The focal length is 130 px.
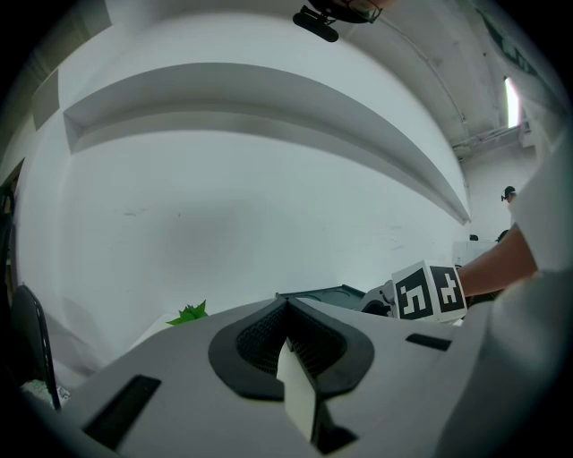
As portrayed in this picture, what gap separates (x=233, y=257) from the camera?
0.35m

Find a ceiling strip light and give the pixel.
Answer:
(512,99)

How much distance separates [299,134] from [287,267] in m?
0.48

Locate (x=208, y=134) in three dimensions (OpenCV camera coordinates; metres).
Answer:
(-0.253, -0.309, 0.350)

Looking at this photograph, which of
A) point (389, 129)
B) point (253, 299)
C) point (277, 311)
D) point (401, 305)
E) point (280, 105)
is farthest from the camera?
point (389, 129)

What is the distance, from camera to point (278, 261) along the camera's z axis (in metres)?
0.39

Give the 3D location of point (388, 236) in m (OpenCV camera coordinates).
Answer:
(0.485, 0.035, 0.553)

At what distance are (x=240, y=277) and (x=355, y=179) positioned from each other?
0.57 metres

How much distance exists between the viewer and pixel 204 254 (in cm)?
32.9

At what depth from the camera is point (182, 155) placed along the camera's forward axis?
0.32 metres

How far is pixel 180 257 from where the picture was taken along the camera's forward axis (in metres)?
0.31

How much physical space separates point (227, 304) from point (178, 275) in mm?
160

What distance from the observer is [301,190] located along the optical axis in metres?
0.43

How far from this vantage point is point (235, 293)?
1.129 ft

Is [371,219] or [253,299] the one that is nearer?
[253,299]

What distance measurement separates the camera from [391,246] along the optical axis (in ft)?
1.83

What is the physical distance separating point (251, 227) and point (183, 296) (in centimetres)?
27.7

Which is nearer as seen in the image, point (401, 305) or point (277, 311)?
point (277, 311)
